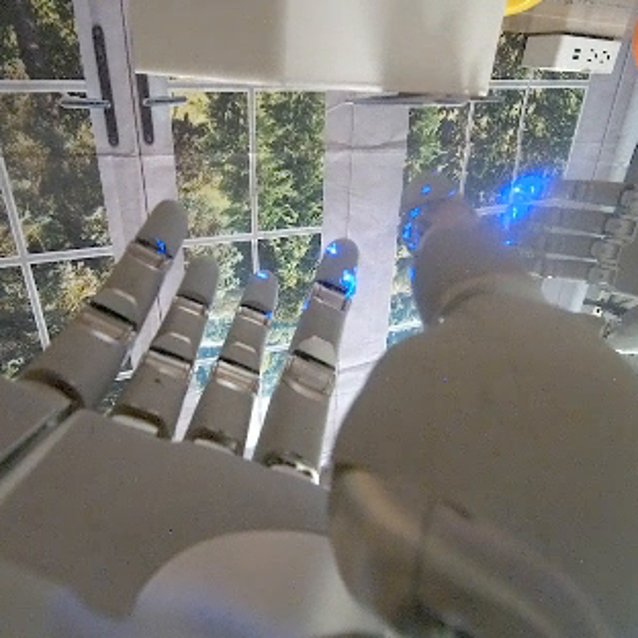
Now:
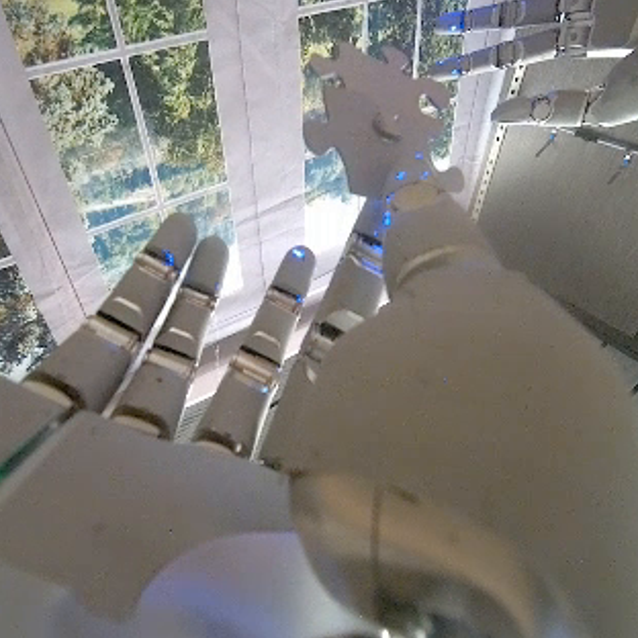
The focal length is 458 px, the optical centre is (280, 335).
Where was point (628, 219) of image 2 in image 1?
out of view
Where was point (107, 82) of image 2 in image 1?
[238, 255]
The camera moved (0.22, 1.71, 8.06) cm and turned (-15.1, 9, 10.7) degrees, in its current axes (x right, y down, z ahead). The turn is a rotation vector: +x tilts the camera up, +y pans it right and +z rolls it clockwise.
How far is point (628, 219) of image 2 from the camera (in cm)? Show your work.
Match in image 1: out of view, so can't triangulate
Depth by eye ≈ 178.2 cm
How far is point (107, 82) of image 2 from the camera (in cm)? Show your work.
Match in image 1: (238, 255)
Lens distortion: small, but non-square pixels can throw off triangulation
Depth by eye ≈ 57.5 cm
